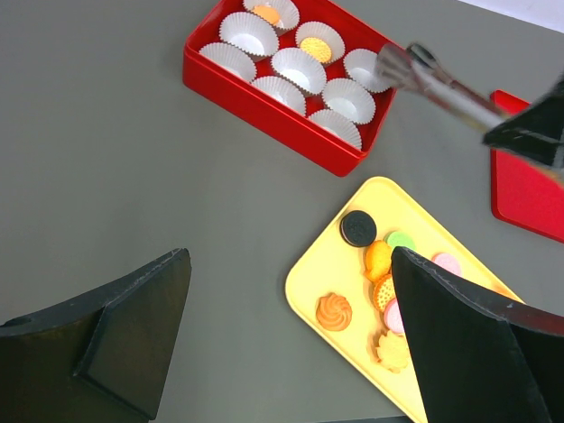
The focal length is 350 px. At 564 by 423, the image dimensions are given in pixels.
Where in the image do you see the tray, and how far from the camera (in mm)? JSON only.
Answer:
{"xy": [310, 282], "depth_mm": 400}

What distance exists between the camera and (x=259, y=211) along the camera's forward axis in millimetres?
413

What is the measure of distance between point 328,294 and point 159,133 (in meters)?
0.268

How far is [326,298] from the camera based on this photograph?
0.392 metres

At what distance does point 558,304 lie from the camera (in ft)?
1.618

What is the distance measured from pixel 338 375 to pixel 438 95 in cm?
32.7

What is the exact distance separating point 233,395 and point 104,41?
1.417ft

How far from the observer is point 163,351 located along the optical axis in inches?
4.75

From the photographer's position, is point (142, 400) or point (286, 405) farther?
point (286, 405)

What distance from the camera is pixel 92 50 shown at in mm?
422

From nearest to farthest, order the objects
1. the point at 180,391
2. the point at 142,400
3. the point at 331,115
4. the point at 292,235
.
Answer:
the point at 142,400
the point at 180,391
the point at 292,235
the point at 331,115

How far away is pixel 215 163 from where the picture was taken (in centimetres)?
41.7

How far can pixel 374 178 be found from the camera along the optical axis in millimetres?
461

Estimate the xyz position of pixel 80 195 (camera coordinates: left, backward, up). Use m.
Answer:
(0.208, -0.365, 0.017)

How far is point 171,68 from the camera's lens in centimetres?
44.3

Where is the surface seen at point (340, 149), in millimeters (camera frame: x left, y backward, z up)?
(-68, -409, 72)

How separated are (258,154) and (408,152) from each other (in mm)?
224

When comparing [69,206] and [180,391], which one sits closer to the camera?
[180,391]
